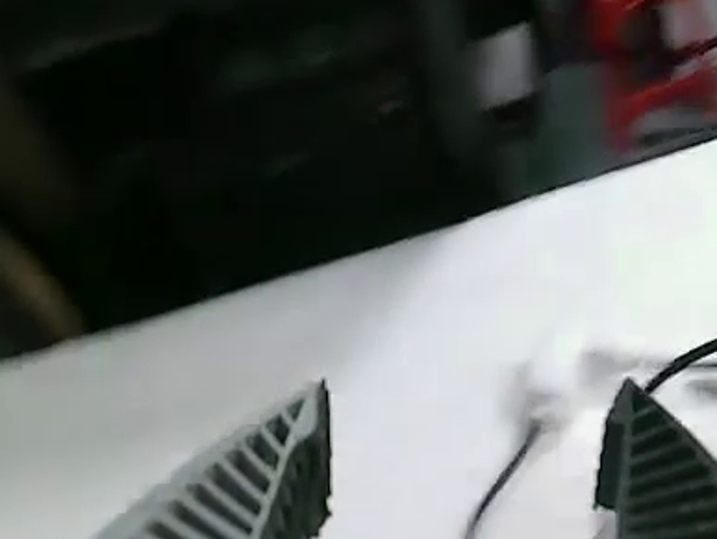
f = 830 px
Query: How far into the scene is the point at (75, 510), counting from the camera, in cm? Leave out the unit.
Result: 46.1
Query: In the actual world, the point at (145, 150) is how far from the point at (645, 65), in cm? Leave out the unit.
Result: 204.3
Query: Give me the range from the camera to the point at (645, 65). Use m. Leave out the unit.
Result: 2.338
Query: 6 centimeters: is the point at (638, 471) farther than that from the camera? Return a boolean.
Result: True
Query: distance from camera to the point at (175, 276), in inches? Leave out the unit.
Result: 26.3
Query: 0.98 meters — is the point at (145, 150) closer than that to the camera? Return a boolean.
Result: True
